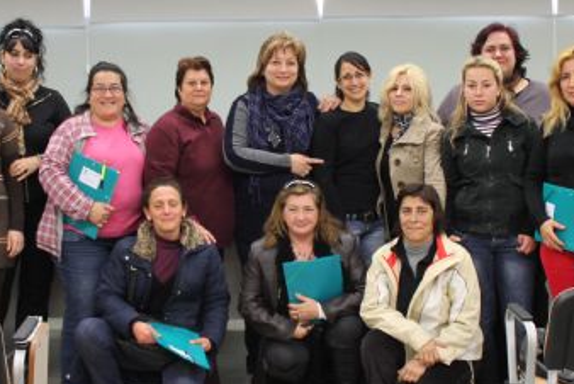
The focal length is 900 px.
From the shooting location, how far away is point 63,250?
4038 millimetres

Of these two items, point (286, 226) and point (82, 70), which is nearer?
point (286, 226)

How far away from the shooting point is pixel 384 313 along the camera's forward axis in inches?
146

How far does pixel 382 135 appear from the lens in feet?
13.5

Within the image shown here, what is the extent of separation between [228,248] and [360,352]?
0.95m

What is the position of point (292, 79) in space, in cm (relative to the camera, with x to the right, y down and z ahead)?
(3, -53, 418)

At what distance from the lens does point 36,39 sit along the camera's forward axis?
4.14 m

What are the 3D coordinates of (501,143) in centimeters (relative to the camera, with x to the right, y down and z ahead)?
(91, -21, 389)

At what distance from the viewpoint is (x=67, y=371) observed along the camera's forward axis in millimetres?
4081

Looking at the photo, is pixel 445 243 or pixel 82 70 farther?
pixel 82 70

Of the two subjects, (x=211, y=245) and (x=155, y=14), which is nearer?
(x=211, y=245)

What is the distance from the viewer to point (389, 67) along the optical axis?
22.5ft

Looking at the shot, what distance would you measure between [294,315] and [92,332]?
87 centimetres

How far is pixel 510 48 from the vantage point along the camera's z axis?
14.1ft

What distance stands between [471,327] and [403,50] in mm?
3521

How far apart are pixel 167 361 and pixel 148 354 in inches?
3.5

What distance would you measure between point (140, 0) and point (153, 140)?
9.55ft

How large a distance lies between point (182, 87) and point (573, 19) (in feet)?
12.8

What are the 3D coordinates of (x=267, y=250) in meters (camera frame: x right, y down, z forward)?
(-0.09, 0.26, 4.01)

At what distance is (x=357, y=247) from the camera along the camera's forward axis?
159 inches

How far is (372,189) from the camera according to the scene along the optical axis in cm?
415
